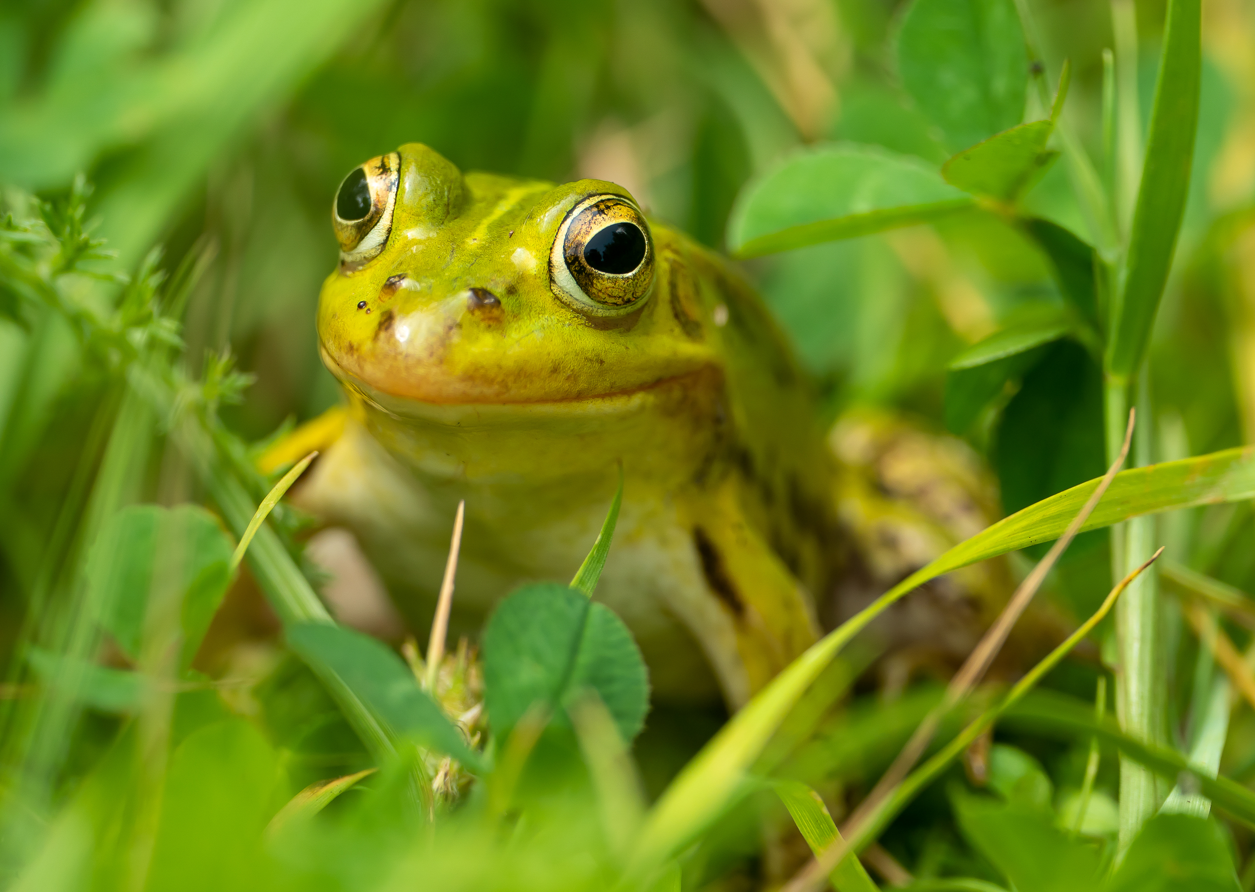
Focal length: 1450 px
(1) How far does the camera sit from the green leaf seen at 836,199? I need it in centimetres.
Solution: 10.8 centimetres
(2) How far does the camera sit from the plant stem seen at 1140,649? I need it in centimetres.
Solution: 9.0 centimetres
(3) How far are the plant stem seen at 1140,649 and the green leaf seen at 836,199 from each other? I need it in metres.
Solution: 0.039 metres
